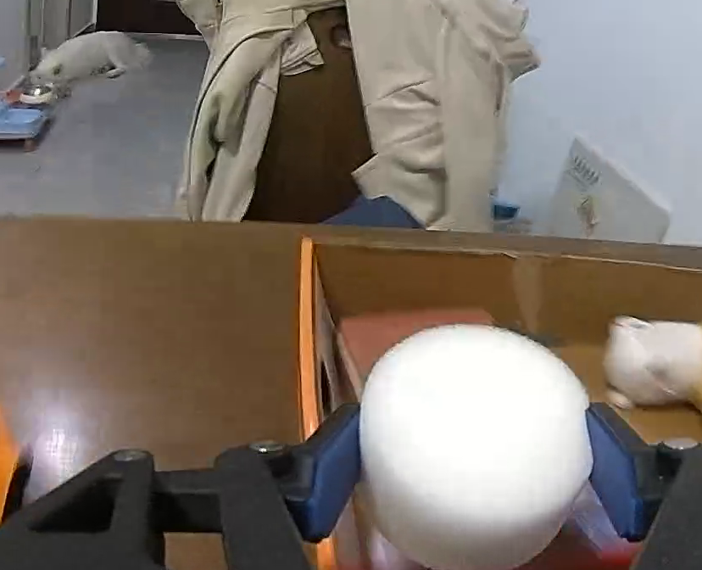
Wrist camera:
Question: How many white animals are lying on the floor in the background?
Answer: There is one white animal lying on the floor.

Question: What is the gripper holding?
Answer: A rounded white object.

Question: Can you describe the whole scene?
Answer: A robot gripper is holding a rounded white object over an open cardboard box with an orange edge on a brown table. Beige clothing hangs over something dark brown behind the table. In the background, a white animal lies on a grey floor near a bowl.

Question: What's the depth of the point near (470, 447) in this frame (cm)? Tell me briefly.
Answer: 12.3 cm or so.

